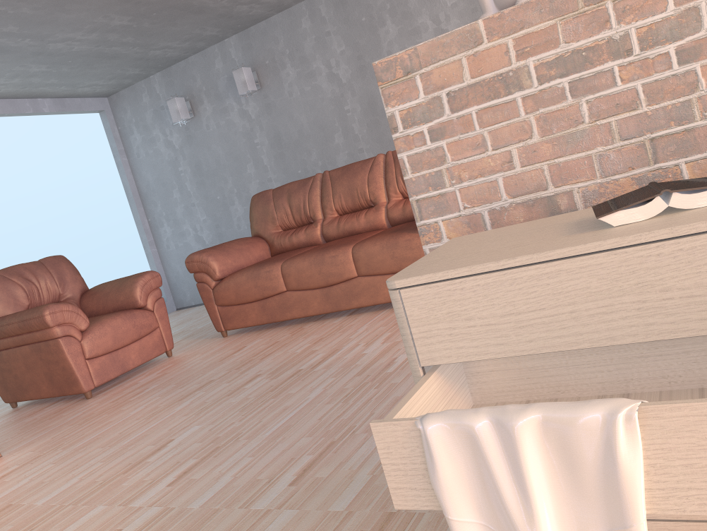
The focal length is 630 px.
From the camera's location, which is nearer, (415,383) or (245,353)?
(415,383)

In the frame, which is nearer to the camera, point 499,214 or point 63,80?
point 499,214

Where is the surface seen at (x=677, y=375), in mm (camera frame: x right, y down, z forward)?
(538, 182, 1041)

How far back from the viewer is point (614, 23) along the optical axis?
1.24 metres

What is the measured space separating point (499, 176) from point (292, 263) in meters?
2.79

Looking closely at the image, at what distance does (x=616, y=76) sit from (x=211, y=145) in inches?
218

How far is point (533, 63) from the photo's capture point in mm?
1323

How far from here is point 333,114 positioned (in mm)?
5639

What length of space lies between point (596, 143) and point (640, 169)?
10 cm

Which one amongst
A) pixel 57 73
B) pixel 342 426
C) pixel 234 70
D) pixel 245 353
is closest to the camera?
pixel 342 426

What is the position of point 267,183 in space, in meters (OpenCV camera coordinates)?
(-0.85, -0.81, 6.16)

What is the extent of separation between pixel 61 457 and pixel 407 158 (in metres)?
2.21

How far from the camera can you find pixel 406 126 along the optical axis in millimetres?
1487

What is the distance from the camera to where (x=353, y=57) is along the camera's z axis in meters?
5.42

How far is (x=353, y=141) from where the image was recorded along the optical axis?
5.61m

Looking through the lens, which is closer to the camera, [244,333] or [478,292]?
[478,292]

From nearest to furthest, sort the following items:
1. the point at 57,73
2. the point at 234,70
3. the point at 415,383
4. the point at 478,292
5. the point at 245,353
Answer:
the point at 478,292, the point at 415,383, the point at 245,353, the point at 57,73, the point at 234,70

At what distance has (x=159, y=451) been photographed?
2.48m

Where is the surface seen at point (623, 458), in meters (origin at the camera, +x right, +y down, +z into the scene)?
(0.32, 0.23, 0.74)

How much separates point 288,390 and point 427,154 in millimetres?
1626

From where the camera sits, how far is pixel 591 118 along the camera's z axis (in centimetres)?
130

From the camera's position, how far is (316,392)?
265 centimetres

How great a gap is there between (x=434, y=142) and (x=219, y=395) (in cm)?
200
